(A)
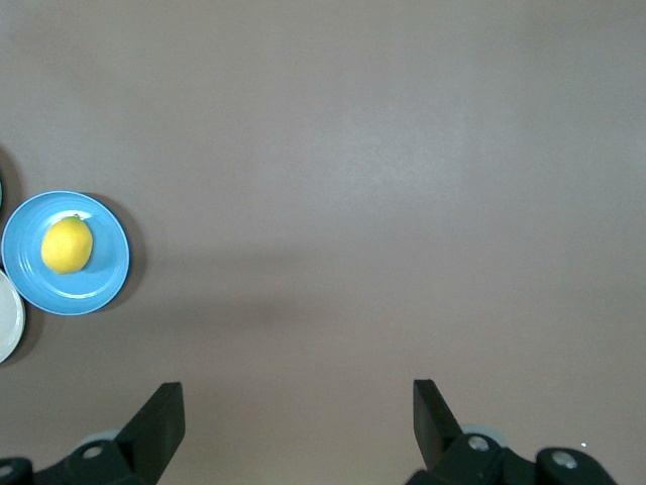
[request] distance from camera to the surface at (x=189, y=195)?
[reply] about 0.624 m
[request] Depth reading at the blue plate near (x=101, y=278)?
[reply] about 0.625 m
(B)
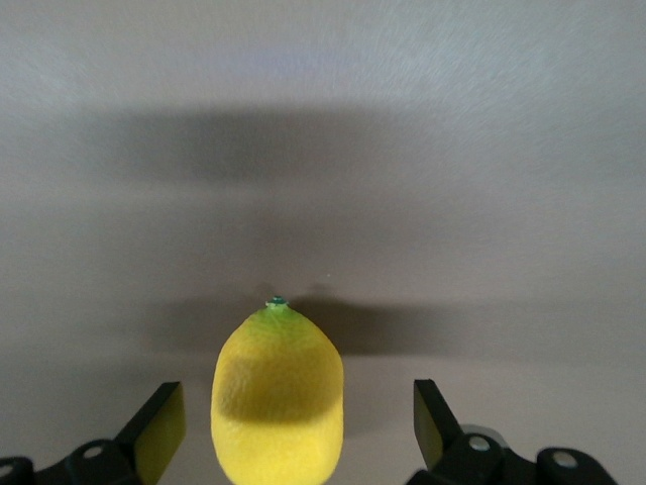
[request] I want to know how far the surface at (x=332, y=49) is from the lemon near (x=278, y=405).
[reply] about 0.140 m
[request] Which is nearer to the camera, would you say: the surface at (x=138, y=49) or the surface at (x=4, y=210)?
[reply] the surface at (x=138, y=49)
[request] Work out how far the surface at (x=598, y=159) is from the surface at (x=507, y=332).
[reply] about 0.088 m
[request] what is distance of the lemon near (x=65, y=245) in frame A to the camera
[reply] about 0.566 m
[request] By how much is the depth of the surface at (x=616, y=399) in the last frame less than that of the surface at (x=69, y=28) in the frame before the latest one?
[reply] 0.394 m
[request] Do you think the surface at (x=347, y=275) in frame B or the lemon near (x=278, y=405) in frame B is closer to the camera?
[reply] the lemon near (x=278, y=405) in frame B
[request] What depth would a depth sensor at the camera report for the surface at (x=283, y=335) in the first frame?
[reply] about 0.653 m
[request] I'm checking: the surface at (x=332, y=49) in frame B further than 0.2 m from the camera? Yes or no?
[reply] no
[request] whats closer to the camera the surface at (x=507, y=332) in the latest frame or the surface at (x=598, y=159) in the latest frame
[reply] the surface at (x=598, y=159) in the latest frame
